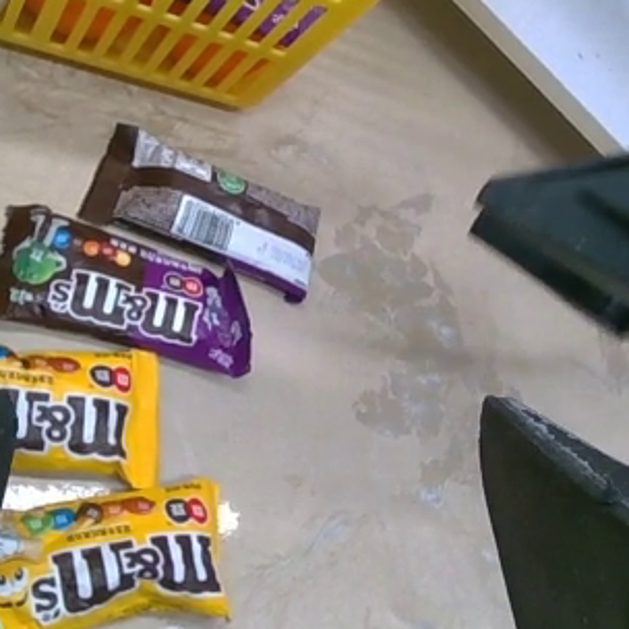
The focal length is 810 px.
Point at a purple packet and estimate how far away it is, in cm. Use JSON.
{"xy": [65, 276], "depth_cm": 37.2}
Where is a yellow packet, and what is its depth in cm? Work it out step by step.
Position in the image: (79, 565)
Edge pixels: (68, 503), (96, 624)
Size in pixels = sqrt((96 - 68)^2 + (624 - 503)^2) = 124 px
Real size: about 4.9 cm
Depth = focal length * real size / size in pixels = 810 * 4.9 / 124 = 32.0 cm
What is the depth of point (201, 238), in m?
0.42
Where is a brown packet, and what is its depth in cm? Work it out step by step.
Position in the image: (147, 185)
Edge pixels: (98, 168), (314, 253)
Size in pixels = sqrt((314 - 98)^2 + (253 - 168)^2) = 232 px
Real size: about 12.4 cm
Depth = focal length * real size / size in pixels = 810 * 12.4 / 232 = 43.3 cm
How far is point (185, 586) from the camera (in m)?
0.33
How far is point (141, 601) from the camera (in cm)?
32.9
